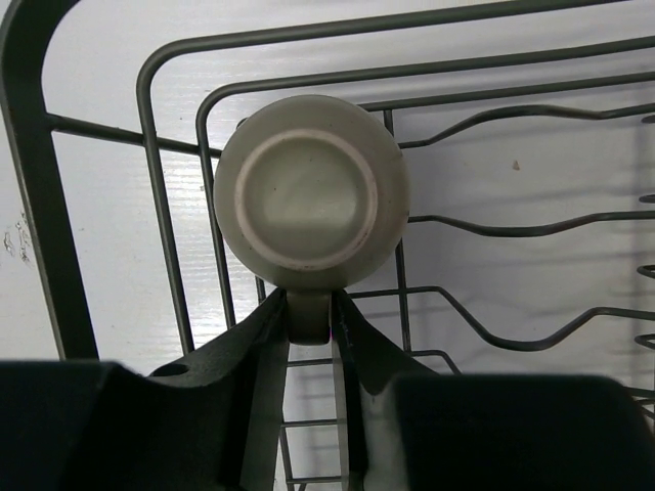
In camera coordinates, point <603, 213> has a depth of 18.4 cm.
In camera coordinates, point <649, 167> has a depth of 17.8 cm.
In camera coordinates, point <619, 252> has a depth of 18.7 cm.
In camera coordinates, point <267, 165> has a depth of 10.8 cm.
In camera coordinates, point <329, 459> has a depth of 21.4 cm.
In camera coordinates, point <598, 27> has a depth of 16.8 cm.
